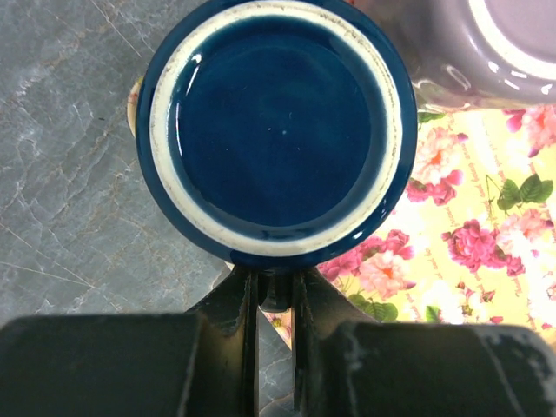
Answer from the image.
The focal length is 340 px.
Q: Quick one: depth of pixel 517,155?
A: 7.7 inches
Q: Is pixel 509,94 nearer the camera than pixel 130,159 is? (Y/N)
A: Y
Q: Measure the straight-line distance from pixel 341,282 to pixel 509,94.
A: 5.3 inches
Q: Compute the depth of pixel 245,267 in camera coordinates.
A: 4.0 inches
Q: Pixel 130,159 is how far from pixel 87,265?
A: 2.7 inches
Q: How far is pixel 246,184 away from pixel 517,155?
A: 7.0 inches
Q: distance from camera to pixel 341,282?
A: 8.2 inches
